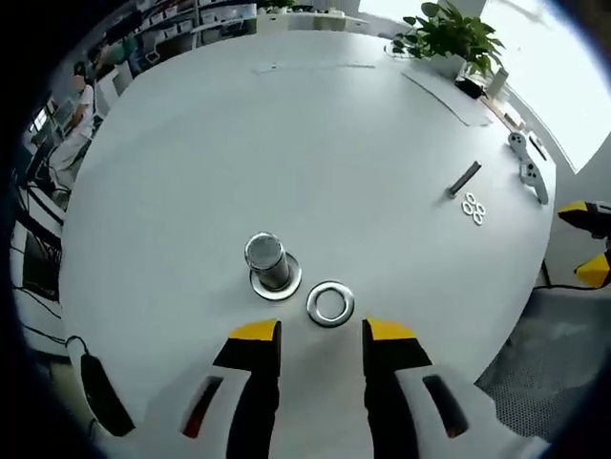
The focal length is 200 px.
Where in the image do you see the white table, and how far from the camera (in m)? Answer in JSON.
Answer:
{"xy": [314, 124], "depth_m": 0.228}

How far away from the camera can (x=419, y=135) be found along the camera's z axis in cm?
25.1

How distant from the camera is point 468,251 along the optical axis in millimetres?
179

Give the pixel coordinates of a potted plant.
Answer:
(448, 34)

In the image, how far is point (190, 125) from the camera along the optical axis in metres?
0.216

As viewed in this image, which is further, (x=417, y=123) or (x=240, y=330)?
(x=417, y=123)

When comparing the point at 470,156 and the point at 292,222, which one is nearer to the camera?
the point at 292,222

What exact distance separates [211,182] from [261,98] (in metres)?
0.171

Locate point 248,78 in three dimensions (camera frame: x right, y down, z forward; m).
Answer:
(-0.131, -0.288, 0.282)

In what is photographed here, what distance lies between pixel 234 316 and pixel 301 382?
0.071m

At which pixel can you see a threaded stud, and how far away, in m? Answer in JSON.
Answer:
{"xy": [267, 260], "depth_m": 0.088}

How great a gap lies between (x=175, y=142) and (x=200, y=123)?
0.144 feet

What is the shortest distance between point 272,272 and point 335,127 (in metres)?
0.206

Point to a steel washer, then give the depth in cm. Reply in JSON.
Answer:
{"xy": [329, 303], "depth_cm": 14.6}

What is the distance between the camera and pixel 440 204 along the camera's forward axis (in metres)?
0.200

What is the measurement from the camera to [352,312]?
14.5 centimetres

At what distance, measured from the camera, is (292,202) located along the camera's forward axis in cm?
17.9

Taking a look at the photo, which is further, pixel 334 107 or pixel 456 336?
pixel 334 107

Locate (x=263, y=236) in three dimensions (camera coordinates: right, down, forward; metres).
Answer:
(-0.025, 0.002, 0.091)

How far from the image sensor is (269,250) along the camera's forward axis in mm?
90

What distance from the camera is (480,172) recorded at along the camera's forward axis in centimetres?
24.5
